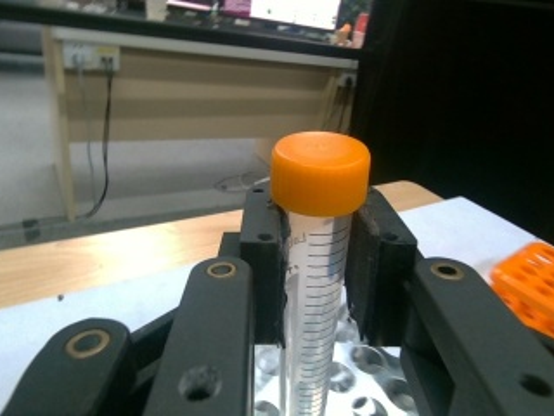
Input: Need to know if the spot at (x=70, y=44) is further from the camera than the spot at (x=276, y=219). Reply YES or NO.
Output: YES
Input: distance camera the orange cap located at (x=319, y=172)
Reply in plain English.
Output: The orange cap located at (x=319, y=172) sits about 3.3 inches away.
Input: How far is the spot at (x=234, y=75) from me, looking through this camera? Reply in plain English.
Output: Approximately 60.5 inches.
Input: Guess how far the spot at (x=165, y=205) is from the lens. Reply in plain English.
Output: 67.9 inches or so.
